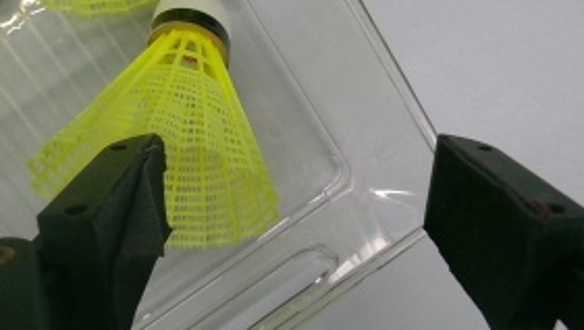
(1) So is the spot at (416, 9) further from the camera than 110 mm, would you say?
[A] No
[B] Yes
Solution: B
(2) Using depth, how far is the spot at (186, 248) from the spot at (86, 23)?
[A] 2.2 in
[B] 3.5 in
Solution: B
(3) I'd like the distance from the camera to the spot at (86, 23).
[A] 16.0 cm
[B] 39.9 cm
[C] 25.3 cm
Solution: A
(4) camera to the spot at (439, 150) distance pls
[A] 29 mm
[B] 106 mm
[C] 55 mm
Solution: B
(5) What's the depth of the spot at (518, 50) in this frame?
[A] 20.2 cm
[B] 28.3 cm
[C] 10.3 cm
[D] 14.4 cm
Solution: A
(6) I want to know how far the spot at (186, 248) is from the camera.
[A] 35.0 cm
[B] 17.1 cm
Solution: B
